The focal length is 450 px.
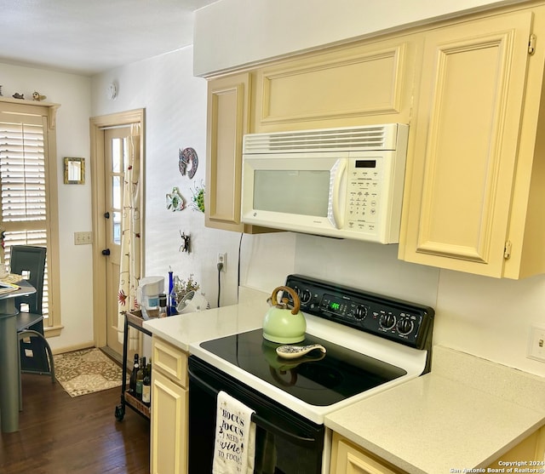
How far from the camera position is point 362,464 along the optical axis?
1.26m

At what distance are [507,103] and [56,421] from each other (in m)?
3.09

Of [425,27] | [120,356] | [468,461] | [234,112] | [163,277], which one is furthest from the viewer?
[120,356]

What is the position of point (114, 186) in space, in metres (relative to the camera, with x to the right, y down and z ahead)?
(-1.37, -0.44, 3.94)

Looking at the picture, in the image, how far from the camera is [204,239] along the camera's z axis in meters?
2.83

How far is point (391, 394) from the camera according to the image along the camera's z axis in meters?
1.49

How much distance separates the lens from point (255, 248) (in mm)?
2443

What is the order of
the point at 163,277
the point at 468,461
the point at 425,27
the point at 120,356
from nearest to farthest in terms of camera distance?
1. the point at 468,461
2. the point at 425,27
3. the point at 163,277
4. the point at 120,356

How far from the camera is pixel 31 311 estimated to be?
3453 mm

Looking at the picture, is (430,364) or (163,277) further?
(163,277)

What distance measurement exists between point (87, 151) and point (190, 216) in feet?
5.35

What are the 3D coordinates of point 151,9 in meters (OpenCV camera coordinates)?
(-0.59, -1.11, 2.22)

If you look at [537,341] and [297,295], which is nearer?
[537,341]

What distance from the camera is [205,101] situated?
107 inches

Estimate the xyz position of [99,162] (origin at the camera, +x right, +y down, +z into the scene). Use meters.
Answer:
(-1.52, -0.66, 3.97)

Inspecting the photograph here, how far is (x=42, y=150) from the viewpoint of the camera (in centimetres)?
375

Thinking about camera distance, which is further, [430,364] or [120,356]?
[120,356]

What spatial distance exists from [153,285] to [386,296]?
1498mm

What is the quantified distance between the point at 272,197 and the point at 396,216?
54 cm

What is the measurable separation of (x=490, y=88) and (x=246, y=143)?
0.96 m

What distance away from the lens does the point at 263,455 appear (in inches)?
59.7

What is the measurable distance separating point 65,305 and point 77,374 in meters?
0.66

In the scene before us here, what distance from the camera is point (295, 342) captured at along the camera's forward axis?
1907mm
